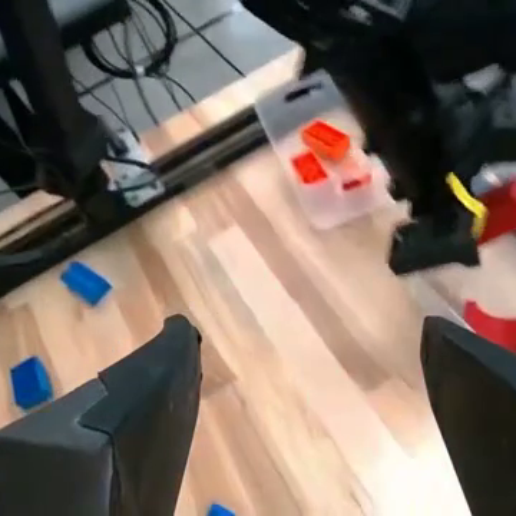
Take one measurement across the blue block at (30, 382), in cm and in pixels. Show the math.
True size ~ 3.8 cm
Edge pixels: (13, 390), (47, 375)
Size in pixels = sqrt((47 - 13)**2 + (390 - 375)**2) = 37 px
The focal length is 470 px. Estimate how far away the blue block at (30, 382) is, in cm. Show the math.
Depth = focal length * true size / size in pixels = 470 * 3.8 / 37 = 48.3 cm
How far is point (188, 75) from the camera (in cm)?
252.0
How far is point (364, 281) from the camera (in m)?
0.491
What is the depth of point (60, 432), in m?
0.059
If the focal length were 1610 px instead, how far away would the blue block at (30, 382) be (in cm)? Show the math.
Depth = focal length * true size / size in pixels = 1610 * 3.8 / 37 = 165.4 cm
